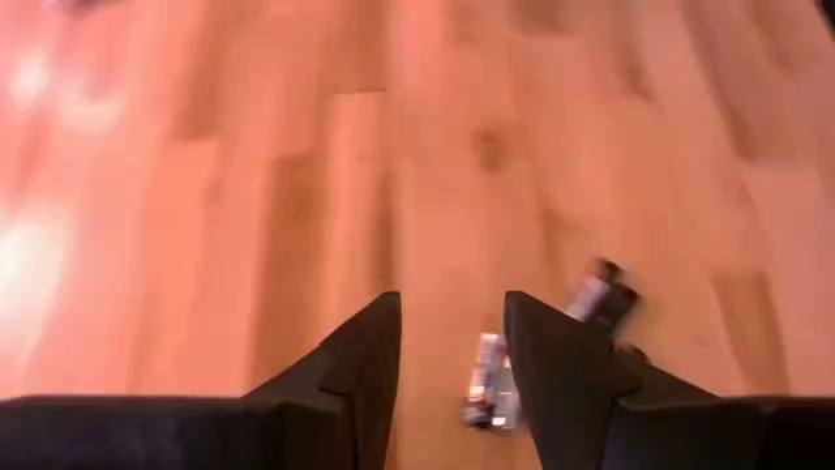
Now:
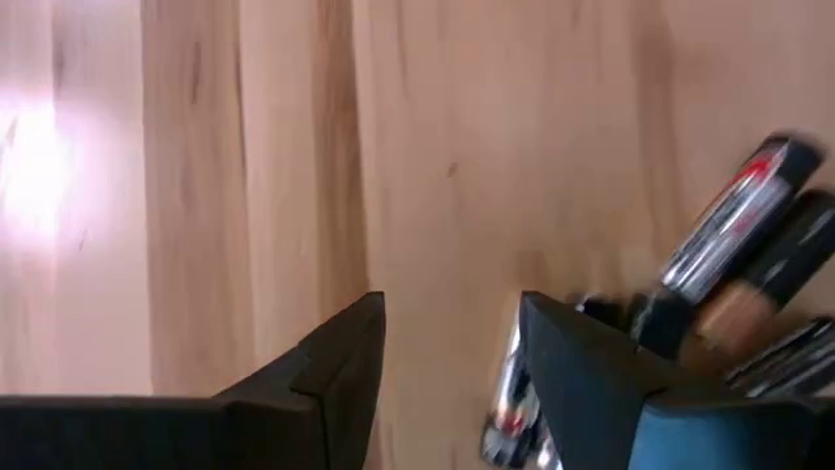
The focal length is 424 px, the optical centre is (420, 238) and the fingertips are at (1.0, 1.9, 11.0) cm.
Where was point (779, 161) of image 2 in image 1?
[598, 270]
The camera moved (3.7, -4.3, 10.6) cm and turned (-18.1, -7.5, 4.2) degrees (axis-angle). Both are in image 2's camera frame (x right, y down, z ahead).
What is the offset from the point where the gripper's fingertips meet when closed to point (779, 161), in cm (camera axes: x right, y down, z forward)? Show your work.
In image 1: (598, 270)
Lens distortion: small
Corrected for the turn = (598, 270) rotated by (18.1, 7.5, -4.2) degrees = (672, 114)
Parallax in x = 672 − 779 = -107 px
Pixels from centre = 672 − 420 = 252 px
Depth = (focal length × move right − pixels from centre × move ahead) / parallax = (424 × 3.7 − 252 × 10.6) / (-107) = (1568.8 − 2671.2) / (-107) = -1102.4 / (-107) = 10.3 cm
Right of the camera = (x − centre x) × depth / focal length = (779 − 420) × 10.3 / 424 = 8.7 cm
Down from the camera = (y − centre y) × depth / focal length = (161 − 238) × 10.3 / 424 = -1.9 cm
From the fingertips = (right, down, depth) − fingertips = (8.7, -1.9, 10.3) − (1.0, 1.9, 11.0) = (7.7, -3.8, -0.7) cm
Is that point where the fingertips would close? no
